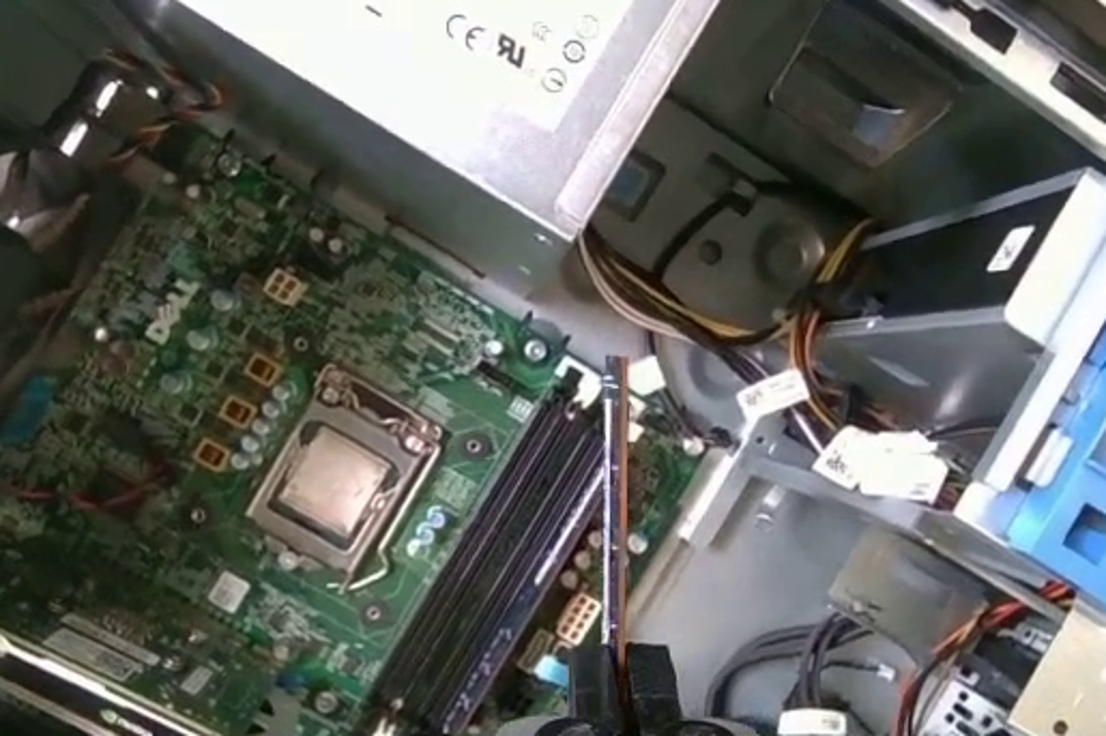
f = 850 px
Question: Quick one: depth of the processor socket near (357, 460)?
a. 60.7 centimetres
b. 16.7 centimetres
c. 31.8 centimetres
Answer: c

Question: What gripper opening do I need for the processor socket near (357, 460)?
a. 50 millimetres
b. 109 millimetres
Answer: a

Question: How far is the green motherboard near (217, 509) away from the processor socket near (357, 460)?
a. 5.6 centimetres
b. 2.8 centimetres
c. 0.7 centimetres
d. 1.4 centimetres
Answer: a

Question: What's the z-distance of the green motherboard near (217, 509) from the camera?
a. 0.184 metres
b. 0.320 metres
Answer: b

